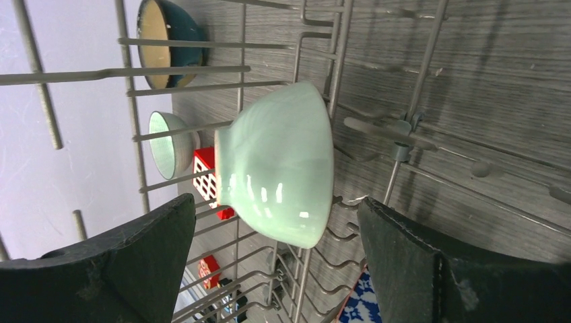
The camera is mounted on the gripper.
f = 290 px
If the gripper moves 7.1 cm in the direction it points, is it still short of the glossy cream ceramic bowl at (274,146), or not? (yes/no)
No
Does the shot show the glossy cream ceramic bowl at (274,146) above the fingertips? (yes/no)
Yes
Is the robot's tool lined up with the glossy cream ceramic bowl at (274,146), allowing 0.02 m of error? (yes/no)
Yes
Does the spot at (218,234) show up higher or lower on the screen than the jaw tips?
Lower
